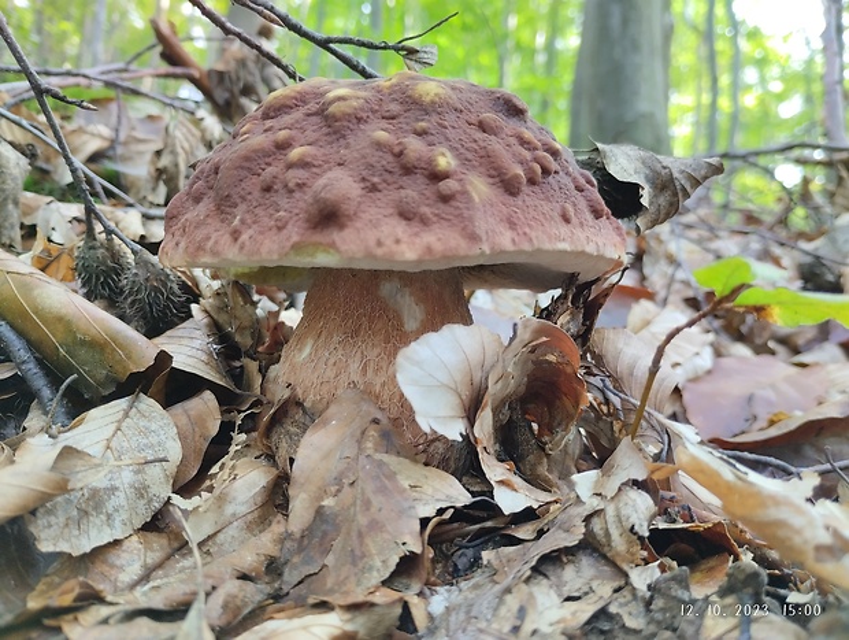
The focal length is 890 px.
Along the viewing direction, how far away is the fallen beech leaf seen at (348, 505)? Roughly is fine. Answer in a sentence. I'd estimate 20 centimeters.
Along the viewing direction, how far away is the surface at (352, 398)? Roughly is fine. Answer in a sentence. I'd estimate 23 centimeters.
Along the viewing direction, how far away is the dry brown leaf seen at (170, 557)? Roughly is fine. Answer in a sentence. I'd estimate 20 centimeters.
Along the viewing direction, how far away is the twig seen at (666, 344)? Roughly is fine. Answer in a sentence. I'd estimate 21 centimeters.
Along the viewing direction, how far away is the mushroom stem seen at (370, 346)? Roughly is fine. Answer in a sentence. I'd estimate 25 centimeters.
